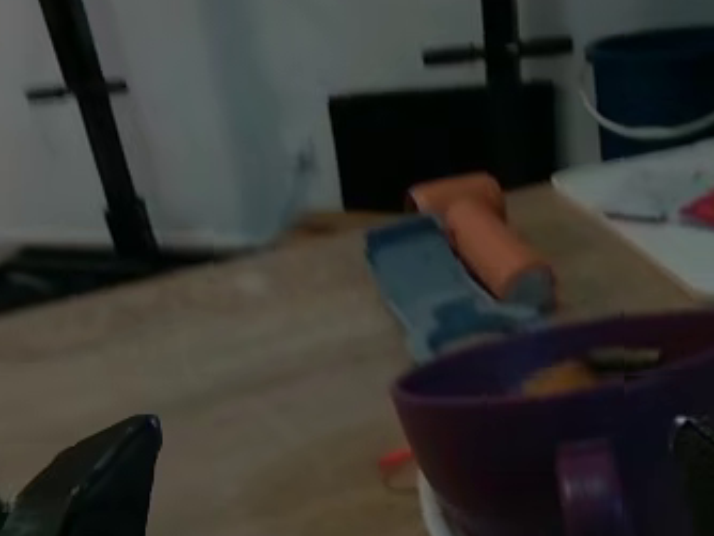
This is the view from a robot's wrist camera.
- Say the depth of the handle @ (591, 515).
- 17.0 cm
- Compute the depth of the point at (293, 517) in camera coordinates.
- 32.4 cm
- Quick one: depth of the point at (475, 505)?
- 20.9 cm
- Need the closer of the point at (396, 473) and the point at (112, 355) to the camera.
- The point at (396, 473)
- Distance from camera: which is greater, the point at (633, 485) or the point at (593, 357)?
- The point at (593, 357)
